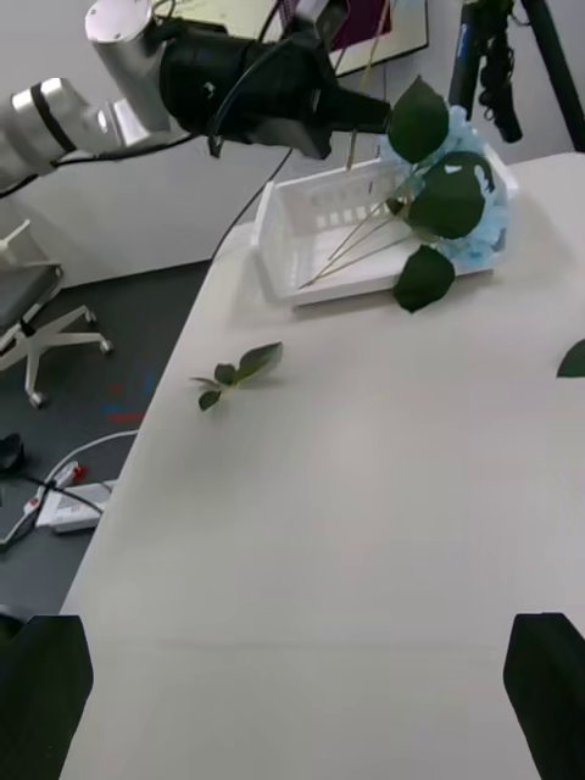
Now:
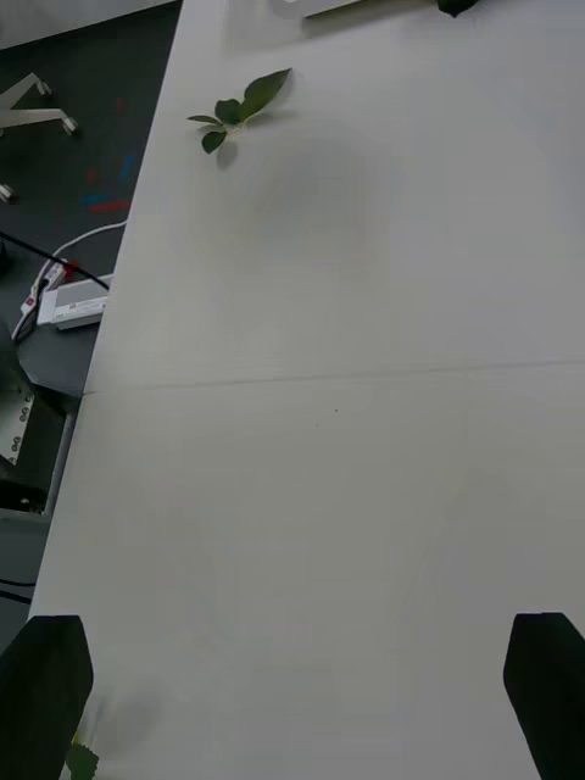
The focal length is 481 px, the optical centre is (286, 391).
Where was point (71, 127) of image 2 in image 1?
[106, 348]
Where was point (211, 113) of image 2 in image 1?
[210, 376]
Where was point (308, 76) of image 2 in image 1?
[294, 350]
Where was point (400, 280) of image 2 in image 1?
[362, 545]
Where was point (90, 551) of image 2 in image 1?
out of view
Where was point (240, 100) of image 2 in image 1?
[236, 367]
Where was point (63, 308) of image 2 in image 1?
[65, 511]
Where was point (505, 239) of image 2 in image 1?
[457, 510]
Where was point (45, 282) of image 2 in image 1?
[53, 483]
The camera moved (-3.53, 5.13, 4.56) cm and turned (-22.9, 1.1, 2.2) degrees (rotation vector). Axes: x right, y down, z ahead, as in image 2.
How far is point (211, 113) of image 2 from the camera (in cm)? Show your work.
Match in image 1: (210, 376)
Lens distortion: small
Corrected for the turn = (210, 376) rotated by (22.9, -1.1, -2.2) degrees = (188, 173)
Parallax in y = 173 - 113 = 60 px
Pixels from centre = 173 - 391 = -218 px
Depth = (focal length · move down - pixels from centre · move ahead) / parallax = (481 · 5.13 - (-218) · 4.56) / 60 = (2467.53 - (-994.08)) / 60 = 3461.61 / 60 = 57.7 cm
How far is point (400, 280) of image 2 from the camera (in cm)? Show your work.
Match in image 1: (362, 545)
Lens distortion: small
Corrected for the turn = (362, 545) rotated by (22.9, -1.1, -2.2) degrees = (351, 345)
Parallax in y = 345 - 280 = 65 px
Pixels from centre = 345 - 391 = -46 px
Depth = (focal length · move down - pixels from centre · move ahead) / parallax = (481 · 5.13 - (-46) · 4.56) / 65 = (2467.53 - (-209.76)) / 65 = 2677.29 / 65 = 41.2 cm
